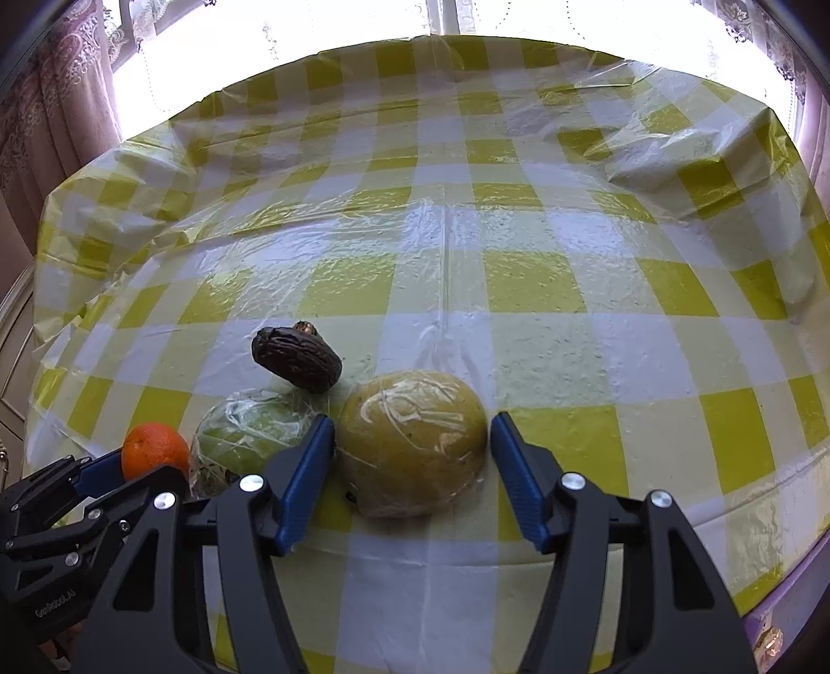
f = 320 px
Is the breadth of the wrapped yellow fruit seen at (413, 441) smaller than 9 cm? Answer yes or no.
yes
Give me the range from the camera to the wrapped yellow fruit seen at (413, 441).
4.0 in
